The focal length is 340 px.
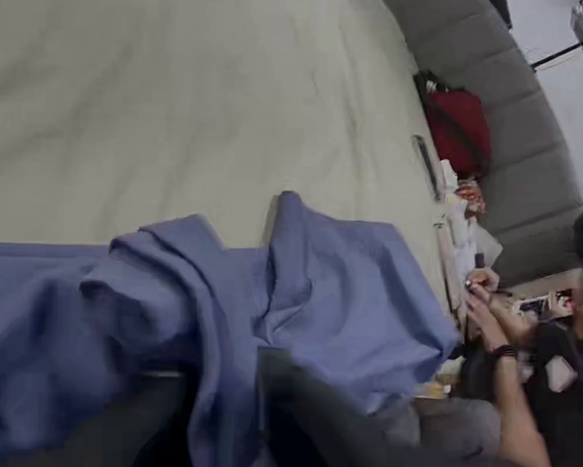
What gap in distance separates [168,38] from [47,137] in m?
0.133

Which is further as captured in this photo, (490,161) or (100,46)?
(490,161)

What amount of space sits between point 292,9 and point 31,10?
1.196ft

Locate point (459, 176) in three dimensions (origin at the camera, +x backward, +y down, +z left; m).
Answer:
(-0.814, -0.138, -0.444)

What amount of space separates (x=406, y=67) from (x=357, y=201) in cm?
69.9

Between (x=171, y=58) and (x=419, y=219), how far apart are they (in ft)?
1.482

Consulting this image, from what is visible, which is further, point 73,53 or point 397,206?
point 397,206

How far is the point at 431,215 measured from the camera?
0.604m

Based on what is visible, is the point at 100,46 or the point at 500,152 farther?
the point at 500,152

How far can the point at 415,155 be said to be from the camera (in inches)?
24.49

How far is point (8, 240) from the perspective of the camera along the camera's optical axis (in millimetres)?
111

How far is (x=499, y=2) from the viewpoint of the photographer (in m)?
3.054

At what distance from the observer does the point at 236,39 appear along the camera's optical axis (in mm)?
281

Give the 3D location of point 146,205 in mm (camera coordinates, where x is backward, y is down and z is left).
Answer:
(-172, -15, 79)

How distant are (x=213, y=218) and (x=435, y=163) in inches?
26.69

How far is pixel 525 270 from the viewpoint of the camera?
2.593ft

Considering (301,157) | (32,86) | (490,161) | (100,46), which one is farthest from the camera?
(490,161)

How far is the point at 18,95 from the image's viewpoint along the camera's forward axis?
0.122m

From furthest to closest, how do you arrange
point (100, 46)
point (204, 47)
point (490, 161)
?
1. point (490, 161)
2. point (204, 47)
3. point (100, 46)

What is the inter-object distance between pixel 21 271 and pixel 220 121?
0.175m

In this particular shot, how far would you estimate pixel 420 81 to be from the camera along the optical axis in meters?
0.863

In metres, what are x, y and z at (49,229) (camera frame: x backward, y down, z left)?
(-0.127, 0.000, 0.110)

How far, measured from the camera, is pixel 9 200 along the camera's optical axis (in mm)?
114
